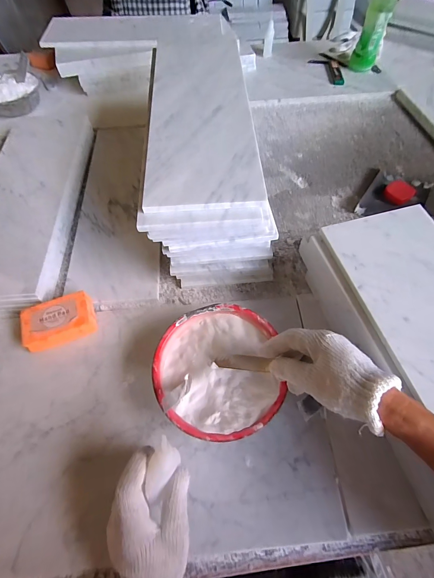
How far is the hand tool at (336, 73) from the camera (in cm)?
80.8
